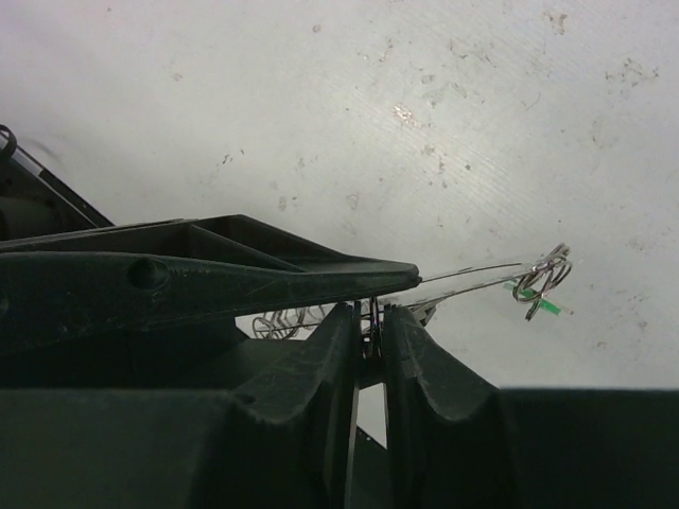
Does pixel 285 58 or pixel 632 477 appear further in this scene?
pixel 285 58

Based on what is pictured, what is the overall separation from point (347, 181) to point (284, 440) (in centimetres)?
33.8

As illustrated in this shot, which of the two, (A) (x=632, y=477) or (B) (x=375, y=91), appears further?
(B) (x=375, y=91)

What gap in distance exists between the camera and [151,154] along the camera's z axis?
0.41 metres

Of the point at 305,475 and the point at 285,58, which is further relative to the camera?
the point at 285,58

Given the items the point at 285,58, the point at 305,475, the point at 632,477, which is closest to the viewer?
the point at 632,477

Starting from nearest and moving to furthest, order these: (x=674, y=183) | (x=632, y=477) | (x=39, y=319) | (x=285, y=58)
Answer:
(x=632, y=477) → (x=39, y=319) → (x=674, y=183) → (x=285, y=58)

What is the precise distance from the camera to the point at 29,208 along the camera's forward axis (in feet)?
1.30

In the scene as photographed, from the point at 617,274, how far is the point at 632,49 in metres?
0.17

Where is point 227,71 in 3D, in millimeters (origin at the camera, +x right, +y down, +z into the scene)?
(-92, -153, 393)

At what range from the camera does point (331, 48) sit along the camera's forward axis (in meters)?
0.37

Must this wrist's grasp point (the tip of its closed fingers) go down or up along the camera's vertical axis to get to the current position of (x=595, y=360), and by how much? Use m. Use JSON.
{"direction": "down", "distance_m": 0.064}

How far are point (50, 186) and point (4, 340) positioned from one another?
15.17 inches

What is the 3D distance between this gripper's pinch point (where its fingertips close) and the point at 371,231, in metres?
0.23

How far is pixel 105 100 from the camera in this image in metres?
0.42

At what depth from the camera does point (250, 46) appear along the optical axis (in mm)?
387

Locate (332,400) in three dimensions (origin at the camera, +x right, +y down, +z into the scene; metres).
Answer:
(-0.001, 0.025, 0.080)

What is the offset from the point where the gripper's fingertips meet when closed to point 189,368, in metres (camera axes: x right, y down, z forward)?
(-0.063, 0.022, 0.018)

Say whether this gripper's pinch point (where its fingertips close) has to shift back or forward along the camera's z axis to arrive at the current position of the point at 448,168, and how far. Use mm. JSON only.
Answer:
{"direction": "forward", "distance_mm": 208}

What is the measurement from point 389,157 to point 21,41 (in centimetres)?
35.0

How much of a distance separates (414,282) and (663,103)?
30.3 cm

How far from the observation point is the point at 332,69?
14.67 inches

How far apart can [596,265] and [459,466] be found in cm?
34.6

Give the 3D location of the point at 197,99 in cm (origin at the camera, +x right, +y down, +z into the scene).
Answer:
(-11.9, -13.2, 40.0)

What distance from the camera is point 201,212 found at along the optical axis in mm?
405

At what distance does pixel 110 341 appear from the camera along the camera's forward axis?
0.461ft

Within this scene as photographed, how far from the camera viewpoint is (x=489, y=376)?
358 millimetres
